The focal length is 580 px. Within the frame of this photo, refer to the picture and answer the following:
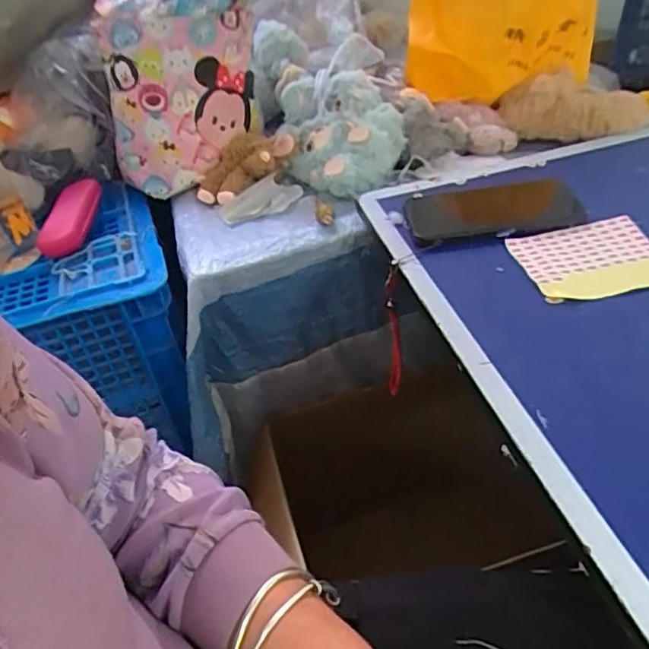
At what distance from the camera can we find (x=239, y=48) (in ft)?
2.212

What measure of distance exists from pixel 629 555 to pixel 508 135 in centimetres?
54.7

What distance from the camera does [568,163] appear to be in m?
0.663

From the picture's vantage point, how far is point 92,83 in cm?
72.2

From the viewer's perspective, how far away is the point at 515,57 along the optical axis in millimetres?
699

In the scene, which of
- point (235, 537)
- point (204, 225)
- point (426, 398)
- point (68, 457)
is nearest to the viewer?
point (68, 457)

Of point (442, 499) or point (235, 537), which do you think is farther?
point (442, 499)

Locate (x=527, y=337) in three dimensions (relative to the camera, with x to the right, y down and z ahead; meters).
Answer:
(0.158, 0.010, 0.449)

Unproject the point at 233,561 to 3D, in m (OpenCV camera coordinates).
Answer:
(-0.051, 0.133, 0.326)

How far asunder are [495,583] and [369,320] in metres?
0.348

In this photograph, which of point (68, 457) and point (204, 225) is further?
point (204, 225)

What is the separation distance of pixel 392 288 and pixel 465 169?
229 mm

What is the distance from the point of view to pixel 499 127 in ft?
2.339

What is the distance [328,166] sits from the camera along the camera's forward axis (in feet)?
2.177

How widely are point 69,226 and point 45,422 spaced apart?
0.441m

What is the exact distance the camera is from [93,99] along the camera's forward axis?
733 millimetres

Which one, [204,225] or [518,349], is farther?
[204,225]

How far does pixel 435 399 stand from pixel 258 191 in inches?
14.81

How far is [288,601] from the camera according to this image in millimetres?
309

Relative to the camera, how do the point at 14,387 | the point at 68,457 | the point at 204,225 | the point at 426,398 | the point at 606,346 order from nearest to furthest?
the point at 14,387 → the point at 68,457 → the point at 606,346 → the point at 204,225 → the point at 426,398

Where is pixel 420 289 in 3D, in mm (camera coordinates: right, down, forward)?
(83, -30, 499)

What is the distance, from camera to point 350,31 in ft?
2.446

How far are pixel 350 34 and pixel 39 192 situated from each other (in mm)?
442
